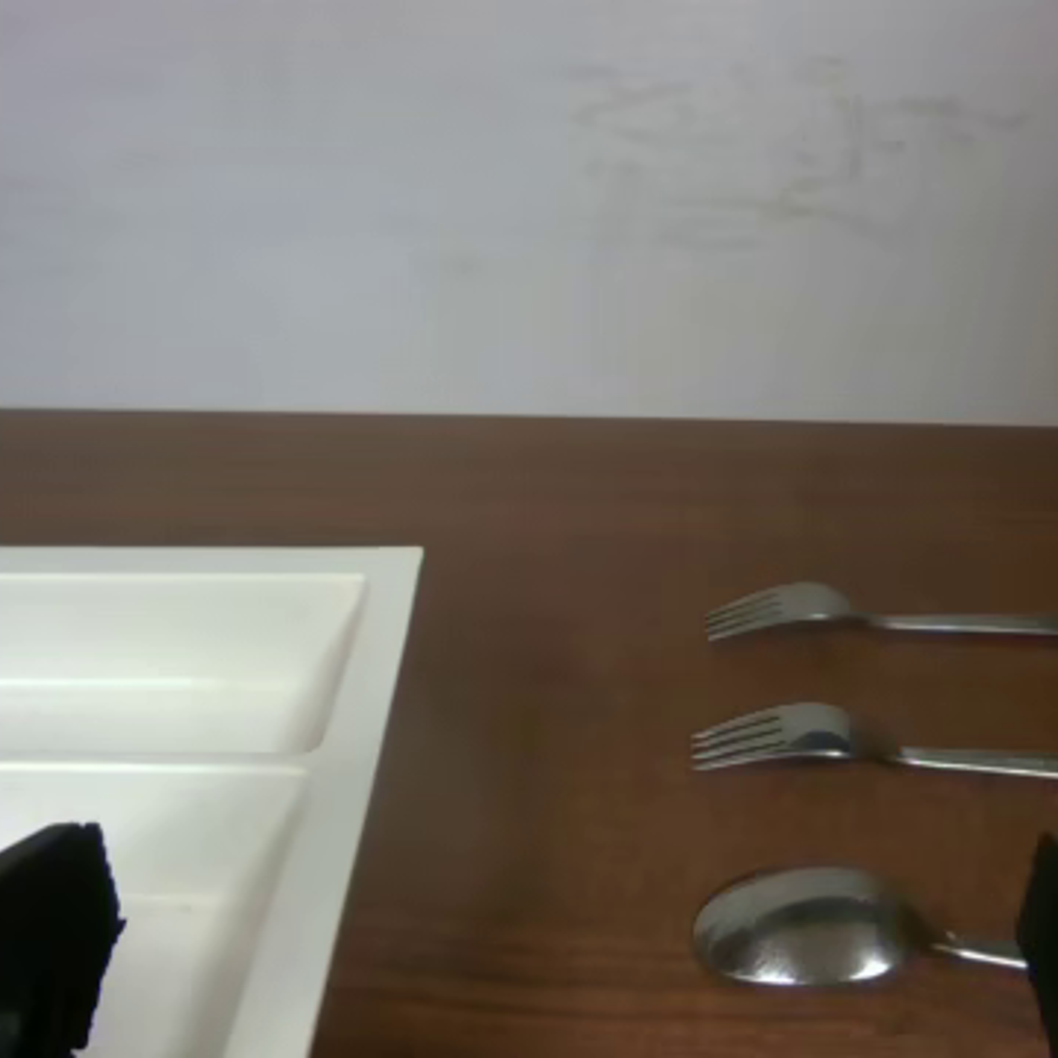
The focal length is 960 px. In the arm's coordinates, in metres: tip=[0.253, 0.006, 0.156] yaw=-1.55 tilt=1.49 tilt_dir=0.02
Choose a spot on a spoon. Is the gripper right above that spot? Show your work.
Spoon: at (806, 927)
Going straight down, the gripper lands: below the picture
Offset right in the picture: about 0.076 m
Offset up in the picture: about 0.124 m
Picture right, in the arm's axes = (cos(yaw), sin(yaw)) = (cos(-1.55), sin(-1.55)) = (0.021, -1.000)
Picture up, in the arm's axes = (-sin(yaw), cos(yaw)) = (1.000, 0.021)
Move = offset right * picture right + offset up * picture up = 0.076 * (0.021, -1.000) + 0.124 * (1.000, 0.021) = (0.126, -0.073) m
Goal = tip + move = (0.253, 0.006) + (0.126, -0.073) = (0.379, -0.067) m
Distance to move = sqrt(0.126^2 + (-0.073)^2) = 0.146 m
Lined up (within 0.02 m)? 0.146 >= 0.02, so no
